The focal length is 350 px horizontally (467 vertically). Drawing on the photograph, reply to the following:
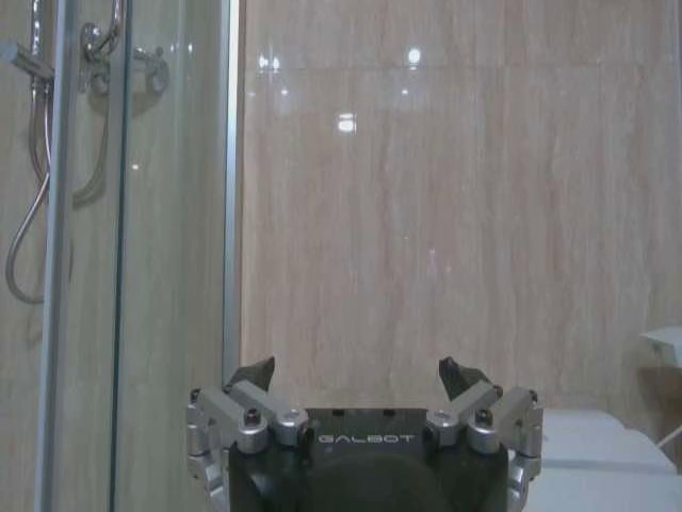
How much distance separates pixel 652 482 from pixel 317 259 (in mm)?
638

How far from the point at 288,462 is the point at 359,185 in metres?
0.721

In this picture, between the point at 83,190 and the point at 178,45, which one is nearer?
the point at 83,190

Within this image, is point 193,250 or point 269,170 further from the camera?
point 269,170

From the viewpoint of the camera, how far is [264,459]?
0.128 meters

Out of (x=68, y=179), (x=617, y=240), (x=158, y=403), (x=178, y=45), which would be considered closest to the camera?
(x=68, y=179)

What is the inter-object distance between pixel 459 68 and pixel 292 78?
1.346 ft

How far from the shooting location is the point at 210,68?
77.2 cm

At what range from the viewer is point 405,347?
0.792m

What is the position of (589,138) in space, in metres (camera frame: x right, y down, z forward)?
(0.569, -0.221, 0.795)

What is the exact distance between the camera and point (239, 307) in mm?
809

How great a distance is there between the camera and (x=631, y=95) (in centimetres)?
79.7

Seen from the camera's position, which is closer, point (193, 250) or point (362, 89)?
point (193, 250)

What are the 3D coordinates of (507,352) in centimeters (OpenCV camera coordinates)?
(36.8, 15.2, 78.2)

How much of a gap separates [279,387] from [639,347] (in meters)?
0.819

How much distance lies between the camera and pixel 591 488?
457 mm

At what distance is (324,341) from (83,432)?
0.471 meters

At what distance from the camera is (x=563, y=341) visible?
0.777m

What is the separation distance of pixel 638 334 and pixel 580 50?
0.512 meters

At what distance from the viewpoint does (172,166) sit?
0.611 meters

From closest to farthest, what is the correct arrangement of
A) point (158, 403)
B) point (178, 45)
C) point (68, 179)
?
point (68, 179), point (158, 403), point (178, 45)

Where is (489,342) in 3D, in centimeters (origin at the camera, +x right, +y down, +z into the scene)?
(32.8, 13.6, 78.5)

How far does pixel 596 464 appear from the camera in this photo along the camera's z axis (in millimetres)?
489
